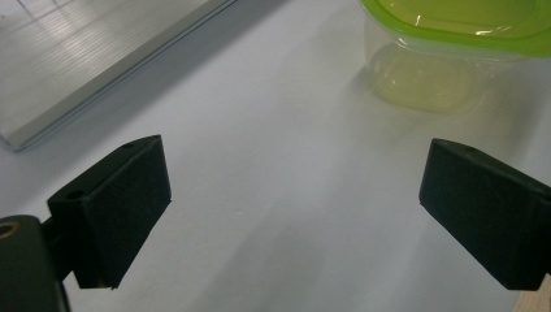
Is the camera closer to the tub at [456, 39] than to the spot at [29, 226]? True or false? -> false
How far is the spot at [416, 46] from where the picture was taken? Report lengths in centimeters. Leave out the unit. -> 13.3
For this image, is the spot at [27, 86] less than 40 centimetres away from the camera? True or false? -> true
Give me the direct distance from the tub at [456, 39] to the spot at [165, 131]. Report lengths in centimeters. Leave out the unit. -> 16.9
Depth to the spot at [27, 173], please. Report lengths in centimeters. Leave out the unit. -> 17.8
